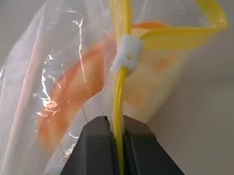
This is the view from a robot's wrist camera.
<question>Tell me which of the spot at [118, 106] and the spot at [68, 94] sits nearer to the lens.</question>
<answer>spot at [118, 106]</answer>
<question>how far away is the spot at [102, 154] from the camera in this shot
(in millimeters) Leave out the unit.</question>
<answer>70</answer>
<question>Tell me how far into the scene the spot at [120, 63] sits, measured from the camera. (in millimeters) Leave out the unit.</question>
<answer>81</answer>
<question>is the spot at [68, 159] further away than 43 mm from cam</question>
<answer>Yes.</answer>
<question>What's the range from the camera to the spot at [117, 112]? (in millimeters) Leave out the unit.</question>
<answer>79</answer>
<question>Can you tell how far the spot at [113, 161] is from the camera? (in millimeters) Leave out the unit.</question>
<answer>70</answer>
